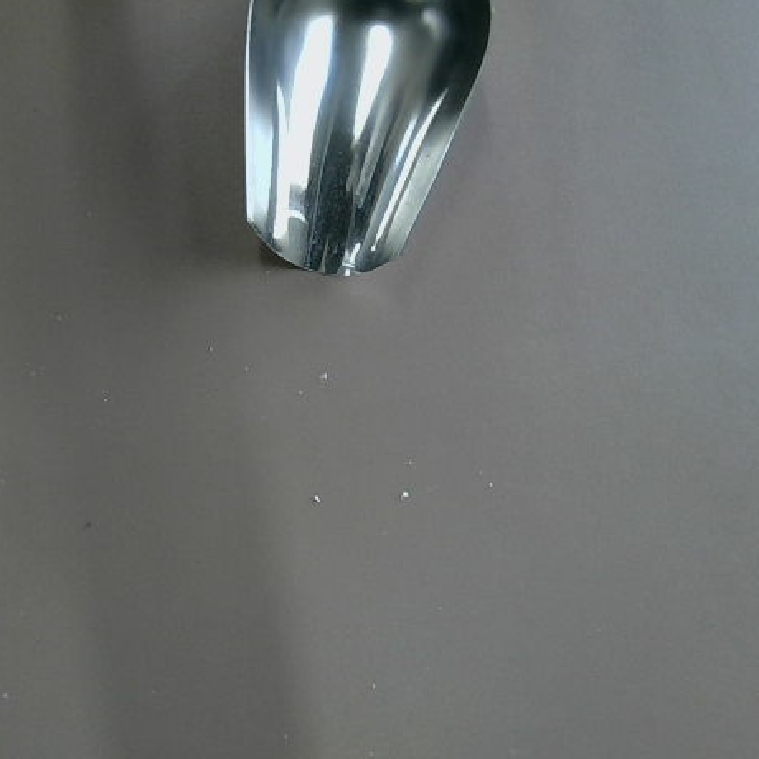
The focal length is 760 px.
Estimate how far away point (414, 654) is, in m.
0.340
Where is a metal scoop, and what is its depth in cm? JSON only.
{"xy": [365, 56], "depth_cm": 31.8}
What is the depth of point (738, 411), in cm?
33.0
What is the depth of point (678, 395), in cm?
33.2
